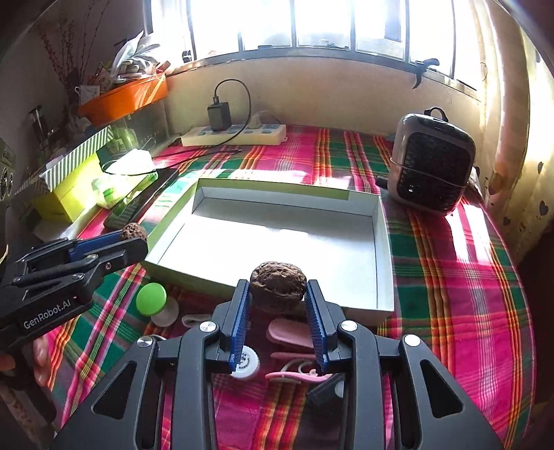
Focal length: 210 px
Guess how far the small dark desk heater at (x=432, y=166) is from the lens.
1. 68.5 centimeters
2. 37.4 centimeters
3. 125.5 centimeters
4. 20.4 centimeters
4
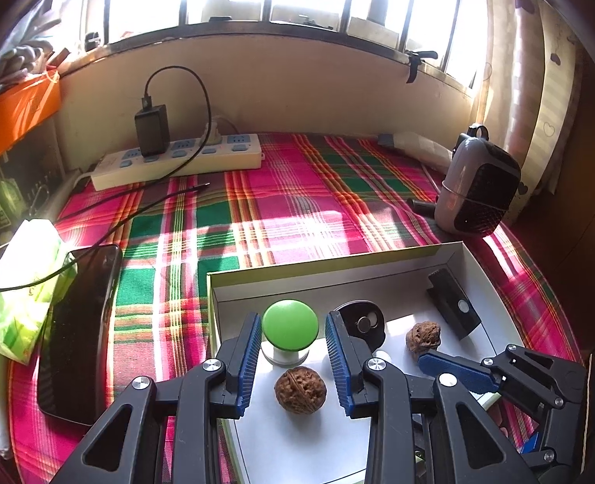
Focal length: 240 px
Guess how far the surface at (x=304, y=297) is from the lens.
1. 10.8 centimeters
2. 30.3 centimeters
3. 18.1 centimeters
3
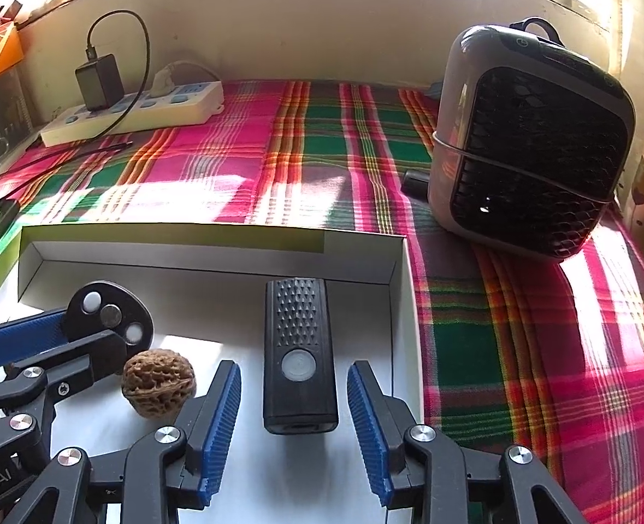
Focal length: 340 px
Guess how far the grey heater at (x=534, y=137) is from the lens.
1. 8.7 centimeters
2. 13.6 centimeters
2
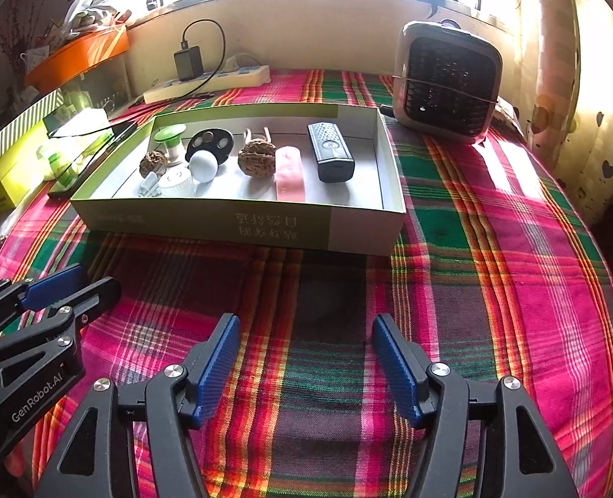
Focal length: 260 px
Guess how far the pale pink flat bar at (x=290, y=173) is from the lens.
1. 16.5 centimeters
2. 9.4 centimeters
1
